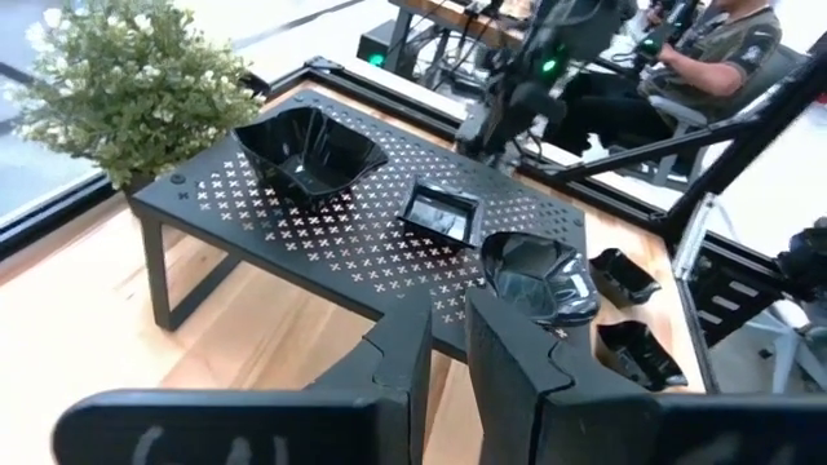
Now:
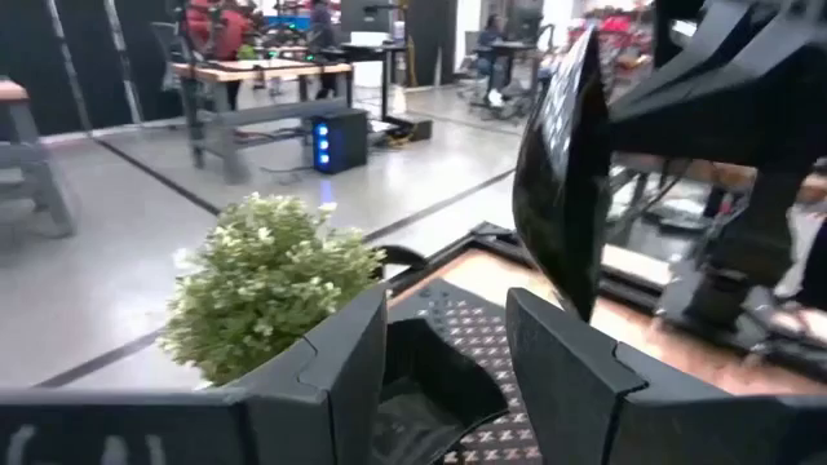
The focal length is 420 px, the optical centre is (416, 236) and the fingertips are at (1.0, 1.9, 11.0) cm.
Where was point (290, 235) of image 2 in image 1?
[169, 28]
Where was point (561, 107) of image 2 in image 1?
out of view
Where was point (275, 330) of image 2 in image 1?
[175, 117]
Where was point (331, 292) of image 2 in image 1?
[224, 87]
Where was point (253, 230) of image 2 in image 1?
[130, 16]
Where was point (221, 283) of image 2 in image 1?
[109, 68]
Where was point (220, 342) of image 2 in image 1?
[111, 128]
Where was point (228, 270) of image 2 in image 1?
[111, 56]
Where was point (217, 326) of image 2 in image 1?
[108, 112]
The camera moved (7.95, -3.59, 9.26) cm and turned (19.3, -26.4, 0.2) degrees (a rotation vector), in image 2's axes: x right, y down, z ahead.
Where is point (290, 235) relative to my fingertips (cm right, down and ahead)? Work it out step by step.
In image 1: (169, 28)
Lens distortion: small
Without the rotation = (169, 28) rotated by (-19.3, 26.4, -0.2) degrees = (398, 201)
Disparity in x = 398 - 290 = 108 px
Pixels from centre = 398 - 416 = -18 px
Depth = (focal length × move right - pixels from centre × move ahead) / disparity = (420 × 7.95 - (-18) × 9.26) / 108 = (3339 - (-166.68)) / 108 = 3505.68 / 108 = 32.5 cm
Right of the camera = (x - centre x) × depth / focal length = (290 - 416) × 32.5 / 420 = -9.8 cm
Down from the camera = (y - centre y) × depth / focal length = (235 - 236) × 32.5 / 420 = -0.1 cm
Offset = (right, down, depth) - fingertips = (-9.8, -0.1, 32.5) - (1.0, 1.9, 11.0) = (-10.8, -2.0, 21.5) cm
Between the fingers? no
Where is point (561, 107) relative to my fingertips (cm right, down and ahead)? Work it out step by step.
In image 1: out of view, so can't triangulate
Depth ≈ 13.2 cm
Right of the camera = (x - centre x) × depth / focal length = (561 - 416) × 13.2 / 420 = 4.6 cm
Down from the camera = (y - centre y) × depth / focal length = (107 - 236) × 13.2 / 420 = -4.1 cm
Offset = (right, down, depth) - fingertips = (4.6, -4.1, 13.2) - (1.0, 1.9, 11.0) = (3.6, -6.0, 2.2) cm
Between the fingers? no
